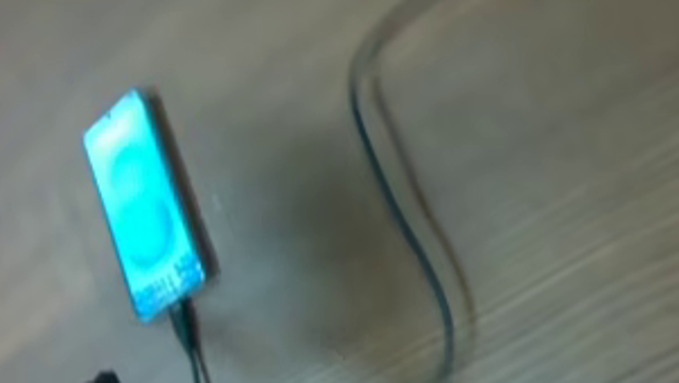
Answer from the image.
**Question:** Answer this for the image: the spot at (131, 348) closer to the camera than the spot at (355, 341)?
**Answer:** no

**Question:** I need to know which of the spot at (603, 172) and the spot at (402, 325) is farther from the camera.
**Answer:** spot at (402, 325)

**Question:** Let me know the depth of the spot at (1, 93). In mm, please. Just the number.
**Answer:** 662

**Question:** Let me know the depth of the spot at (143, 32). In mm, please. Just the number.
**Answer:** 556

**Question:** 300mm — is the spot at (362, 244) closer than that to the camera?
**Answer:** no

